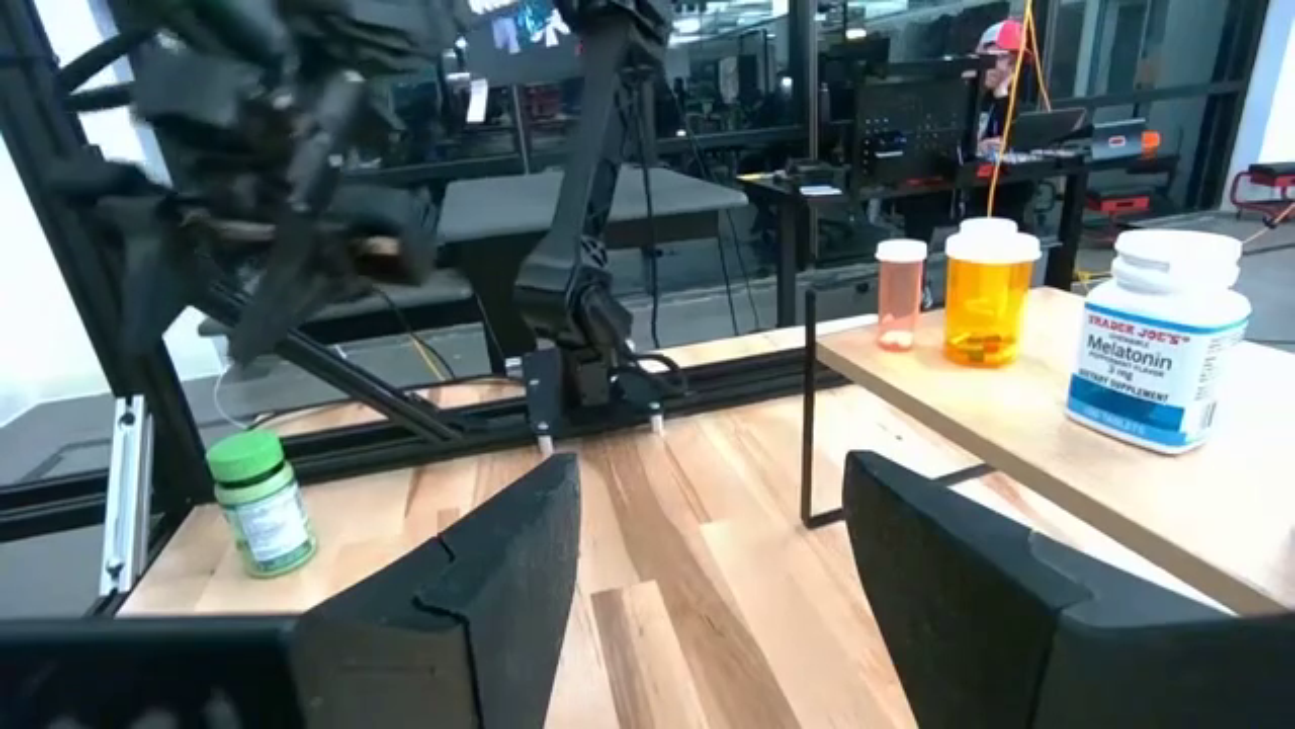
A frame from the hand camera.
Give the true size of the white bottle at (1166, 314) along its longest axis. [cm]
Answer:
8.5 cm
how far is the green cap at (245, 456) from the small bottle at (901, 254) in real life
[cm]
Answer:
43.7 cm
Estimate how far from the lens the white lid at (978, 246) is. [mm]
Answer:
338 mm
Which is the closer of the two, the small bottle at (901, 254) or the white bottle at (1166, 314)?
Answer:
the white bottle
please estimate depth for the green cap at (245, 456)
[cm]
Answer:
43.7 cm
